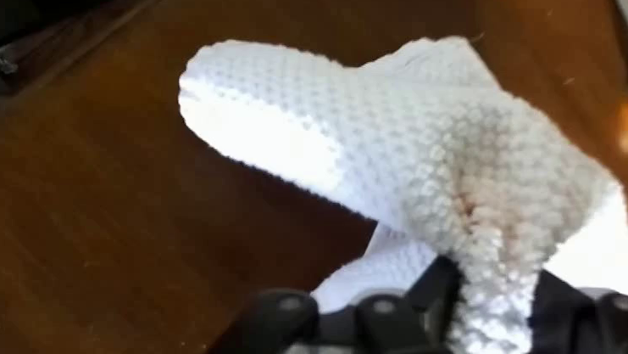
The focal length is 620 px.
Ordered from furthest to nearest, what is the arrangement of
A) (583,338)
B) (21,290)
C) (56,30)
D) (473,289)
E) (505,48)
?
(56,30)
(505,48)
(21,290)
(473,289)
(583,338)

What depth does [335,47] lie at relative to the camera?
276 mm

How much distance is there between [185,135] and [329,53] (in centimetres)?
7.2

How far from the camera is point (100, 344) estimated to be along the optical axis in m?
0.244

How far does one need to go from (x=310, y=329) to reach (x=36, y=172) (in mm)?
170

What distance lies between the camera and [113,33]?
0.257 metres

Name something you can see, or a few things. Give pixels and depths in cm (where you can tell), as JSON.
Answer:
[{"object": "table", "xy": [69, 306], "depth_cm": 24.3}, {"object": "cloth", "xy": [358, 120]}]

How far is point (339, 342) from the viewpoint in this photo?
0.369ft

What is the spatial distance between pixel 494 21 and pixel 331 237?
0.423 feet

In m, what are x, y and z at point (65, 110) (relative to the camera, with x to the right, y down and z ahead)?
(-0.096, -0.025, 0.251)

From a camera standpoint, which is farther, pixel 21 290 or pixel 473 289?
pixel 21 290

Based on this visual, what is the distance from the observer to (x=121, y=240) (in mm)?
250

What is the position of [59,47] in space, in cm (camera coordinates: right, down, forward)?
(-40.4, -20.6, 104.3)

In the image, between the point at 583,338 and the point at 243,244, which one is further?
the point at 243,244

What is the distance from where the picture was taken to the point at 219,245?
0.257 metres

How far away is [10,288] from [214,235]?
7.7cm

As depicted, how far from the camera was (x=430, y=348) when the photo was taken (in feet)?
0.341

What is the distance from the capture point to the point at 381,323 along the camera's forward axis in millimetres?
114
